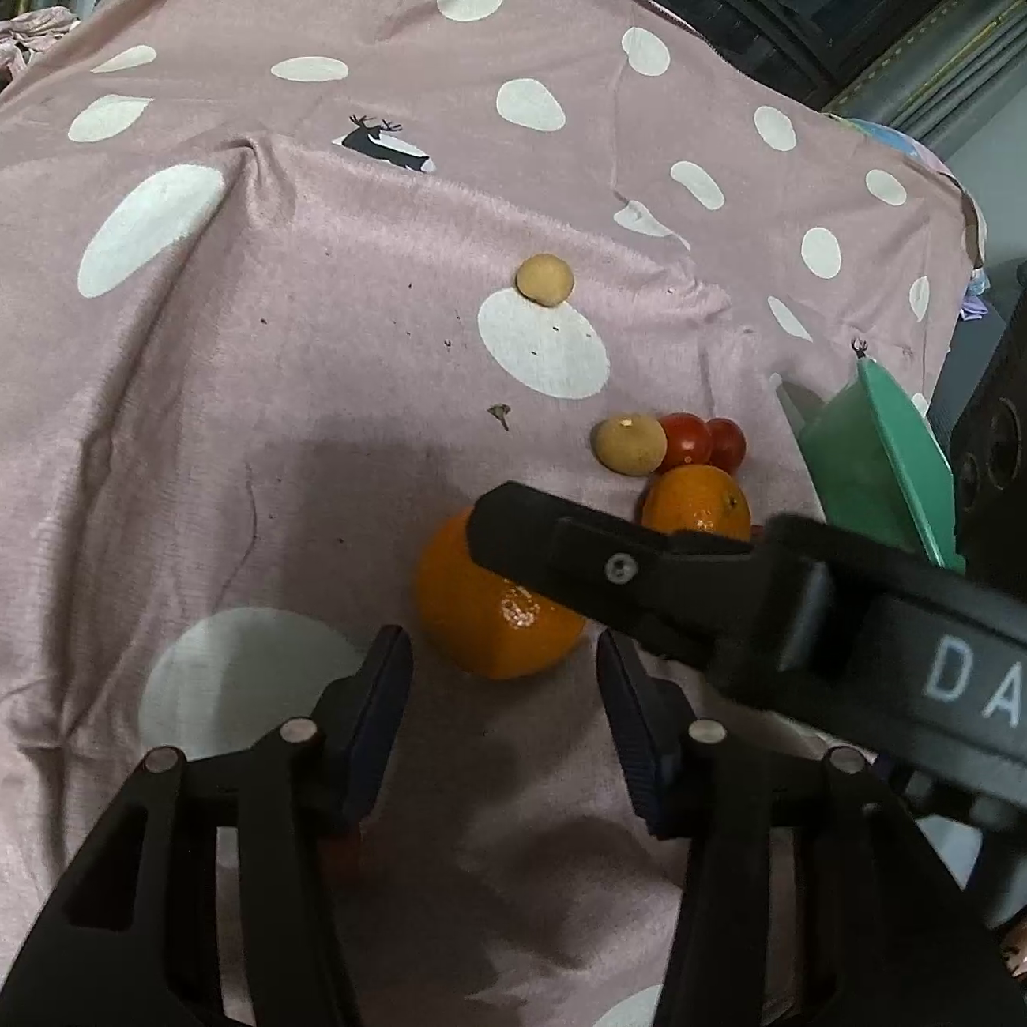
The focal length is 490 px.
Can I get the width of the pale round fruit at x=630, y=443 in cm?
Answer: 2.9cm
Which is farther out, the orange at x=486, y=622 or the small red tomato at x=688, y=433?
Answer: the small red tomato
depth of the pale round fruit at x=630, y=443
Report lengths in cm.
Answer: 17.5cm
